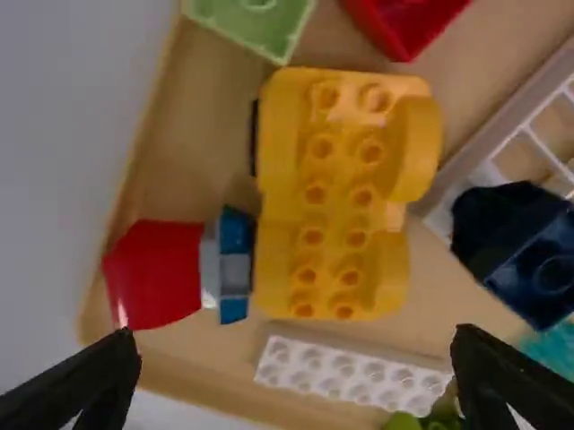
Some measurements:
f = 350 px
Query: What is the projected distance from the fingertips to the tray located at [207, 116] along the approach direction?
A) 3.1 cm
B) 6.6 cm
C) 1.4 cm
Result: B
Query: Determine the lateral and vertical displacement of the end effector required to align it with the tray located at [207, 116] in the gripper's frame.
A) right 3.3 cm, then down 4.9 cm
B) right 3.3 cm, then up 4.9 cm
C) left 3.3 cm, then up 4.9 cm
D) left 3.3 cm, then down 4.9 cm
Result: C
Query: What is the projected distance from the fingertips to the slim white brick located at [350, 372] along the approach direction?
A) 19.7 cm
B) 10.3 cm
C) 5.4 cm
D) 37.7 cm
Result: C
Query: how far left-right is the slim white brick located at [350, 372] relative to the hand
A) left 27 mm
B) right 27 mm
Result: B
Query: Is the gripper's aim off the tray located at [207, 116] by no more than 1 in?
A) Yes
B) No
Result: B
